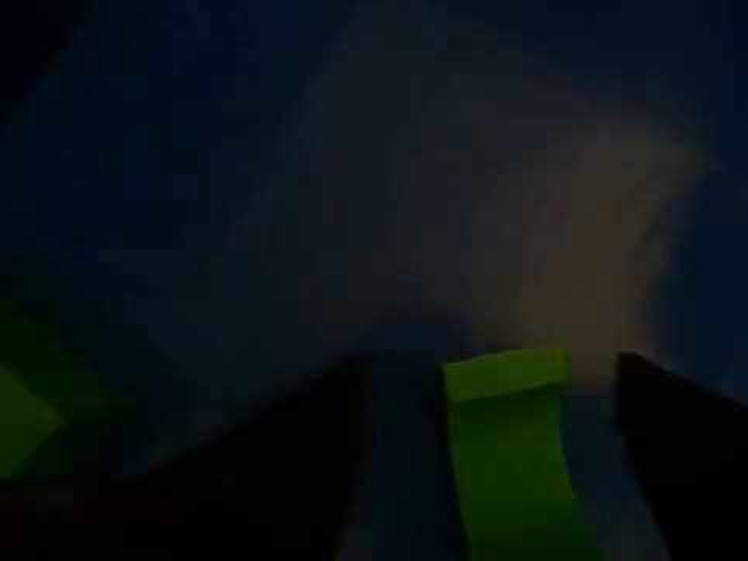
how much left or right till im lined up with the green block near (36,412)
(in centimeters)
I'd say 9.6 cm left.

